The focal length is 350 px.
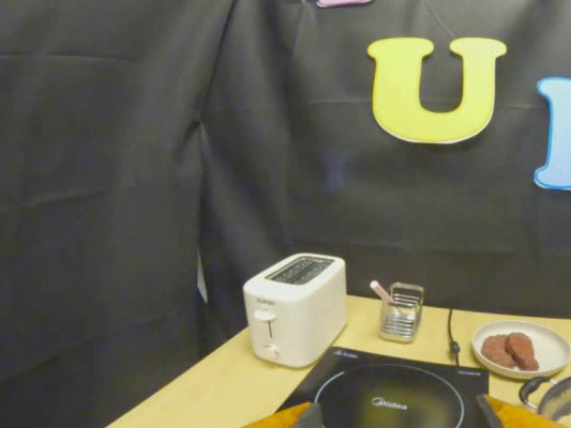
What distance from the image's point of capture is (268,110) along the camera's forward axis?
984mm

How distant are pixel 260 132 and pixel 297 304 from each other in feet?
2.066

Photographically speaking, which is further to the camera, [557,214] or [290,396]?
[557,214]

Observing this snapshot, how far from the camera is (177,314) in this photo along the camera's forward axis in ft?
3.301

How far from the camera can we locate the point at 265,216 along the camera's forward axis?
1025 millimetres

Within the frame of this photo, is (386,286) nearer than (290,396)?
No

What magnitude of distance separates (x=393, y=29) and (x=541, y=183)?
2.023ft

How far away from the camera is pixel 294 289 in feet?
1.933

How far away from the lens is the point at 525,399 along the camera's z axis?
36.3 centimetres

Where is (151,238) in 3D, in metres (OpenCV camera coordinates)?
(-0.400, 0.070, 0.955)

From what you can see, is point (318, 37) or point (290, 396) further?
point (318, 37)

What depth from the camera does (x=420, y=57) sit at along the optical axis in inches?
29.92

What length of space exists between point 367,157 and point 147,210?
2.090 feet

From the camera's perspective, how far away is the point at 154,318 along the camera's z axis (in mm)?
948

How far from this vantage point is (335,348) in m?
0.586

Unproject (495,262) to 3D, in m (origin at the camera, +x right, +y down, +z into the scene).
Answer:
(0.512, 0.136, 0.721)

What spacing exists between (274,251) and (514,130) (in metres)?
0.765

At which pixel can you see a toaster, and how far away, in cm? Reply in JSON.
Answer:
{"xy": [295, 307], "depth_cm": 56.9}
